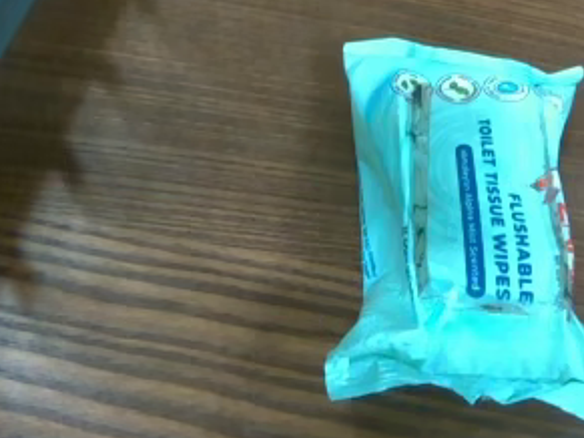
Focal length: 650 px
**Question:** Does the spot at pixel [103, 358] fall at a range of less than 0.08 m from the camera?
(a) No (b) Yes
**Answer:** a

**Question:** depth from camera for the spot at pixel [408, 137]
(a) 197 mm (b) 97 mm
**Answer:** a

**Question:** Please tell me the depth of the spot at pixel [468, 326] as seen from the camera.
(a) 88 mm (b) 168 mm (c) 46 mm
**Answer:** b

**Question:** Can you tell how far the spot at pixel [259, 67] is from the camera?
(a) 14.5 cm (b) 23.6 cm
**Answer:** b

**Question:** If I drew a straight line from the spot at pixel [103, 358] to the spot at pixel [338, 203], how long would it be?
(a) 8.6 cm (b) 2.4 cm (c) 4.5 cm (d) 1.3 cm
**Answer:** a

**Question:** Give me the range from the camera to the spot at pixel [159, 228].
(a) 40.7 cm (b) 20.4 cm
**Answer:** b

